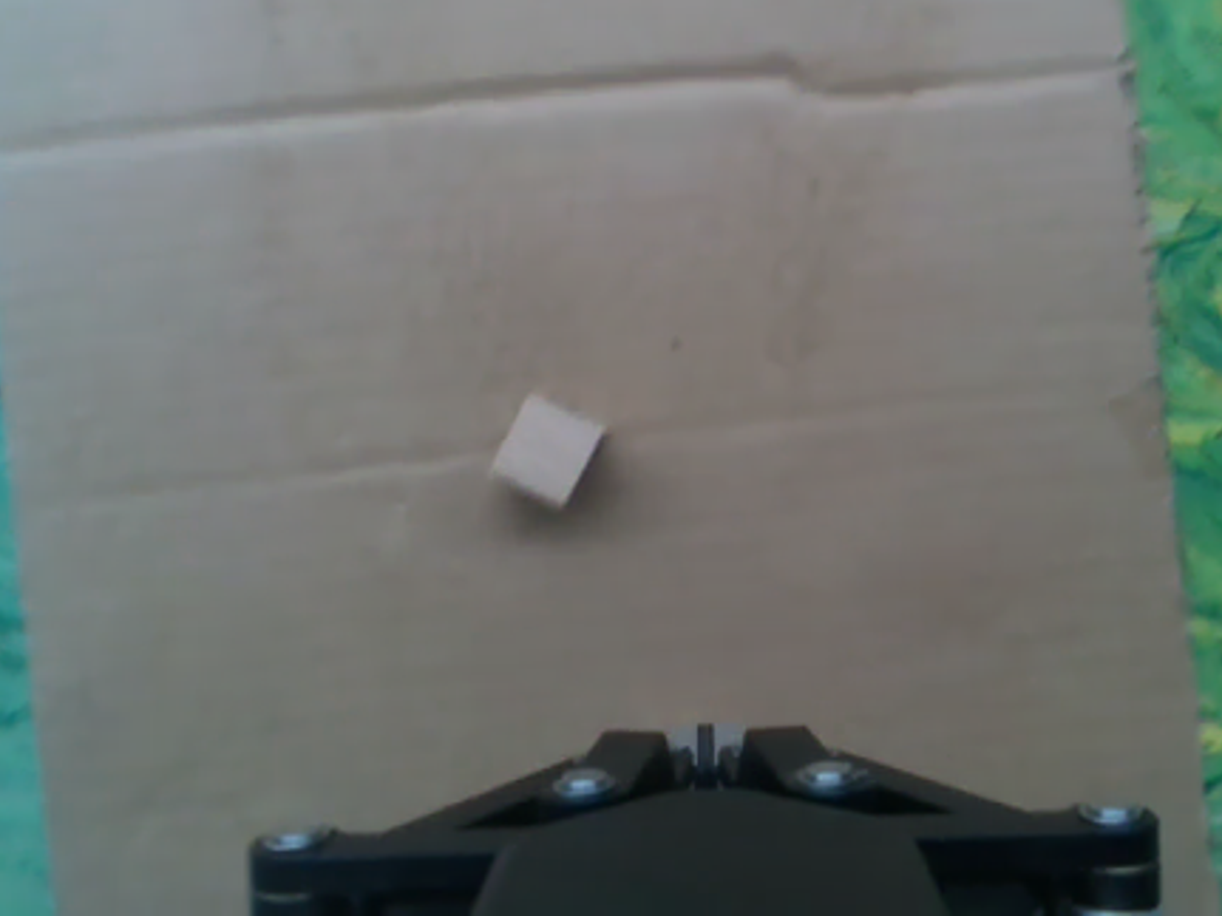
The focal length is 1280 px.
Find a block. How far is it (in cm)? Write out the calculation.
Position in the image: (545, 452)
Edges: (527, 491), (567, 412)
Apparent size = sqrt((567 - 527)^2 + (491 - 412)^2) = 89 px
Actual size ≈ 2.1 cm
Distance = focal length * actual size / apparent size = 1280 * 2.1 / 89 = 30.2 cm
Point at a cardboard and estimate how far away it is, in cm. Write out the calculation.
Position in the image: (659, 160)
Edges: (11, 405), (1153, 402)
Apparent size = sqrt((1153 - 11)^2 + (405 - 402)^2) = 1142 px
Actual size ≈ 28.4 cm
Distance = focal length * actual size / apparent size = 1280 * 28.4 / 1142 = 31.8 cm
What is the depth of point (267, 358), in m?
0.32
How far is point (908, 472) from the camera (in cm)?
32.1
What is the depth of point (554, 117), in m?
0.32
